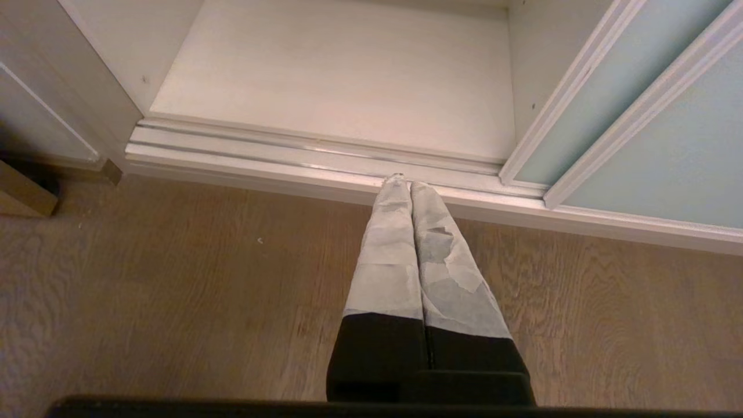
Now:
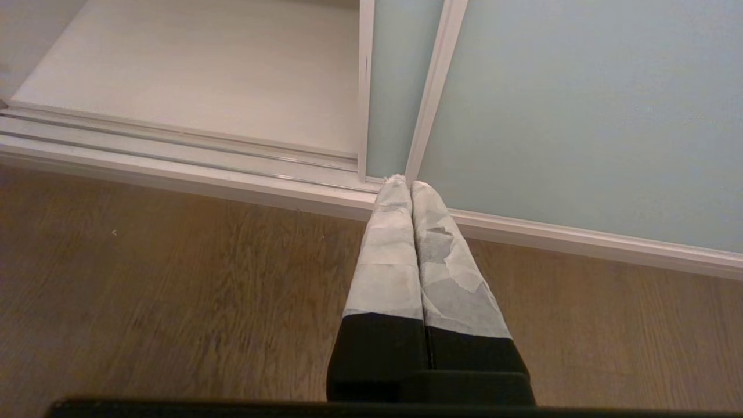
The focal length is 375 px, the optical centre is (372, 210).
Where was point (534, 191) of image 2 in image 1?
[694, 192]
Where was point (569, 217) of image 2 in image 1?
[712, 216]
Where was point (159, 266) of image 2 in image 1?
[311, 272]
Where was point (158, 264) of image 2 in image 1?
[310, 270]
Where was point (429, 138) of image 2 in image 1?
[621, 145]
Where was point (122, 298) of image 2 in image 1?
[281, 304]
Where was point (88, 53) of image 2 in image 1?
[213, 62]
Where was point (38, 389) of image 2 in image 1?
[219, 395]
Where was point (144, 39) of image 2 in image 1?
[265, 46]
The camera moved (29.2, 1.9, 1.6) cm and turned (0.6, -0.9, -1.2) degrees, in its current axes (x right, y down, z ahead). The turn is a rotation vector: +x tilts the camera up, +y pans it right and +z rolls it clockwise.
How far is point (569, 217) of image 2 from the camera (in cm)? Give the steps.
In image 1: (712, 216)
Lens distortion: small
With the camera's turn undone = (712, 216) rotated by (-0.6, 0.9, 1.2) degrees = (723, 227)
Shift in x = 723 − 569 = 154 px
Pixels from centre = 723 − 372 = 351 px
Depth = (focal length × move right − pixels from centre × move ahead) / shift = (375 × 29.2 − 351 × 1.6) / 154 = (10950 − 561.6) / 154 = 10388.4 / 154 = 67.5 cm
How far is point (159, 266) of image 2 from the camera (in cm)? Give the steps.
In image 1: (311, 272)
Lens distortion: small
With the camera's turn undone = (311, 272) rotated by (-0.6, 0.9, 1.2) degrees = (316, 275)
Shift in x = 316 − 159 = 157 px
Pixels from centre = 316 − 372 = -56 px
Depth = (focal length × move right − pixels from centre × move ahead) / shift = (375 × 29.2 − (-56) × 1.6) / 157 = (10950 − (-89.6)) / 157 = 11039.6 / 157 = 70.3 cm
